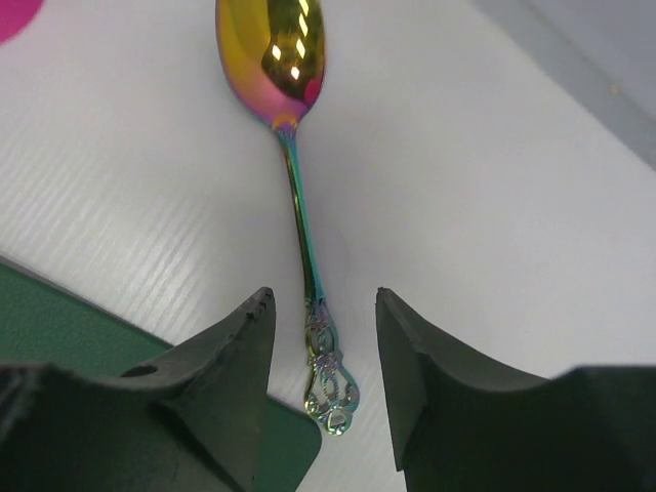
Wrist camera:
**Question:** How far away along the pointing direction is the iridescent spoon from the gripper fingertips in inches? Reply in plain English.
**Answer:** 2.7 inches from the fingertips.

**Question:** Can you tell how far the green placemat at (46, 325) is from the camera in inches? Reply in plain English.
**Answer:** 6.2 inches or so.

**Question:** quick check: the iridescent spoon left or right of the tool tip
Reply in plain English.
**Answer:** I'm going with left.

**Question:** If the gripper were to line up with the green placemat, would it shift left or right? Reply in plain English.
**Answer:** Left, no doubt.

